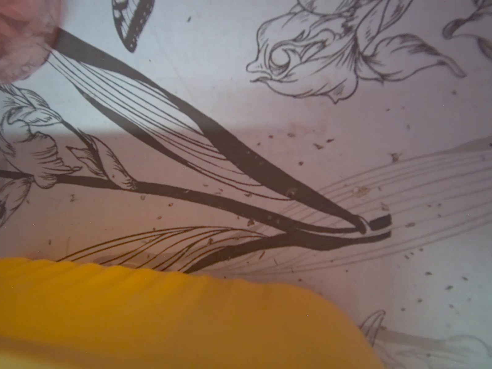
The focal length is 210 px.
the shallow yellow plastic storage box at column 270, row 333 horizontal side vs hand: Right
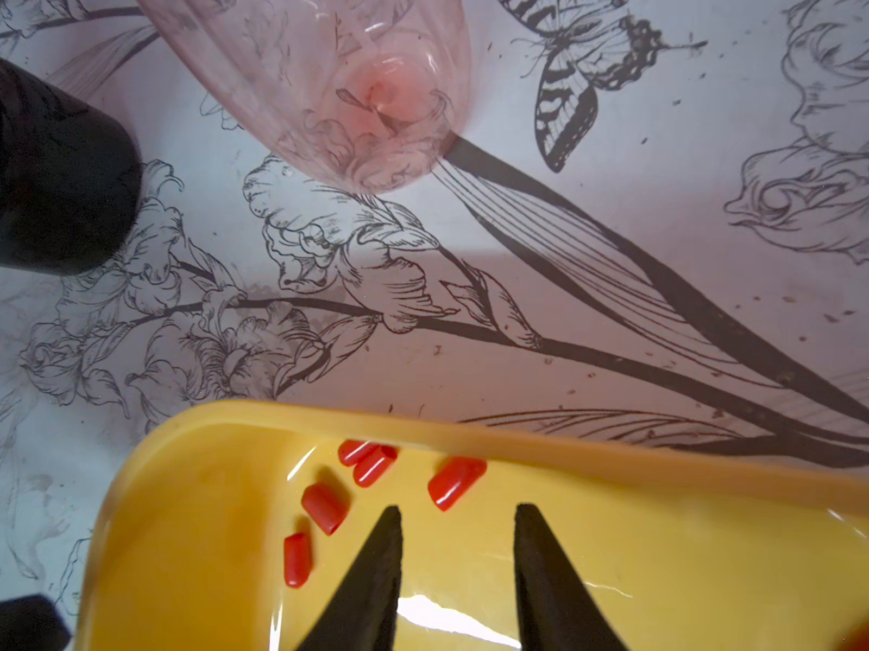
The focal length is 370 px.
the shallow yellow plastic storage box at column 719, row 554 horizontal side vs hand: Right
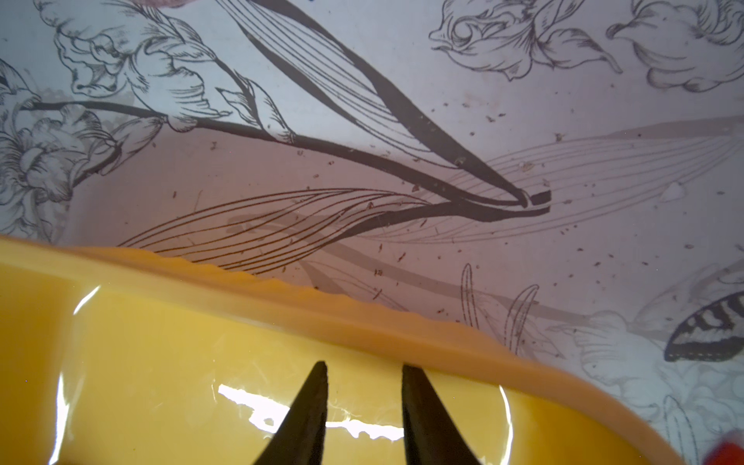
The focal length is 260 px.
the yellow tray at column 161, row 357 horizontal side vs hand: Left
